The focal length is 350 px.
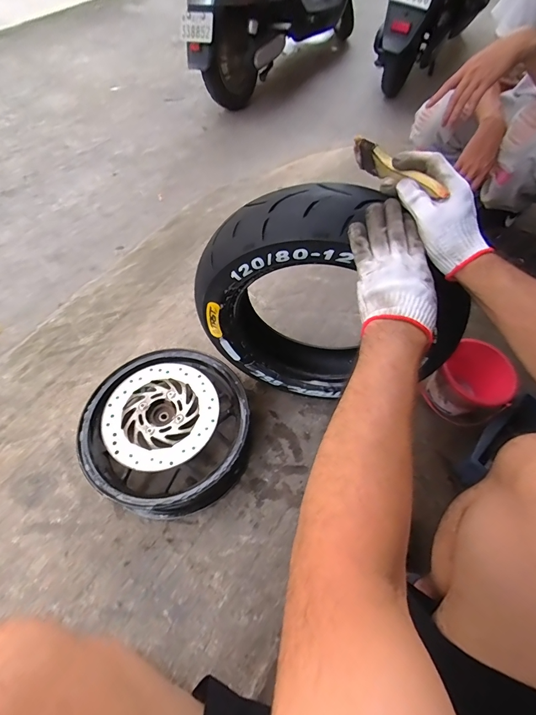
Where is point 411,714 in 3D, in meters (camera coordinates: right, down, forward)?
(0.057, 0.143, 0.138)

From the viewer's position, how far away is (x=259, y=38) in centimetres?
184.8

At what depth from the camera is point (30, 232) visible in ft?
4.306

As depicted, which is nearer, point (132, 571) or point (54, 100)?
point (132, 571)

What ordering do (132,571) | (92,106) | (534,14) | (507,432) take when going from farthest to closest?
(92,106) > (534,14) > (507,432) > (132,571)

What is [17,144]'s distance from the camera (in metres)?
1.716

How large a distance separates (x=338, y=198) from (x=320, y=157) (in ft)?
4.637

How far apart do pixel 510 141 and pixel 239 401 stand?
0.851 meters

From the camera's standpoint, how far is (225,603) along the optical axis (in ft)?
1.981

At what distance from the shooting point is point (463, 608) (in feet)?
0.977

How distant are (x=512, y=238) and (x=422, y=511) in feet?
3.022

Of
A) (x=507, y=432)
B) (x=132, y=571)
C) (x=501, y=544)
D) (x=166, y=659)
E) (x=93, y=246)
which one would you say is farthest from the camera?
(x=93, y=246)

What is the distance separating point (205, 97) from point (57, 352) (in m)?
1.855

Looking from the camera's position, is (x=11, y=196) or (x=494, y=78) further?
(x=11, y=196)

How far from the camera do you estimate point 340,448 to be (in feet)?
0.780

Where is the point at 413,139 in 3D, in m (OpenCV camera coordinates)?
(0.422, -0.629, 1.001)

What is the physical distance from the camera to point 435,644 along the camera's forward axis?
323mm

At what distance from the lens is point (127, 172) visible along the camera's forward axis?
1.587 meters

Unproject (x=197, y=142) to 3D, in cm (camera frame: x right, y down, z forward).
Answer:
(-36.3, -110.2, 177.2)

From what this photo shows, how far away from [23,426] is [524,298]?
1.019 m

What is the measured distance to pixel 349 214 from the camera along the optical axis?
1.415 ft

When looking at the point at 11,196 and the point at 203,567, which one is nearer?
the point at 203,567

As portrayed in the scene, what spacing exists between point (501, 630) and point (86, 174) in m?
1.953
